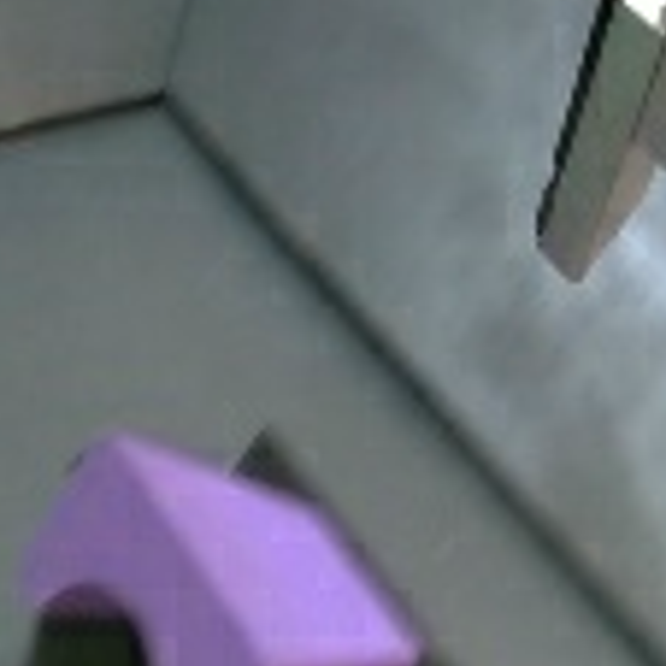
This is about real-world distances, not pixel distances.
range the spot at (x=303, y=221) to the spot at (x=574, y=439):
16.6 cm.
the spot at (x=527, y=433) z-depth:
45.8 cm.
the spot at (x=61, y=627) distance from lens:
31.3 cm.
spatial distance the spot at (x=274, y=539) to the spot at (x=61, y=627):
8.6 cm.
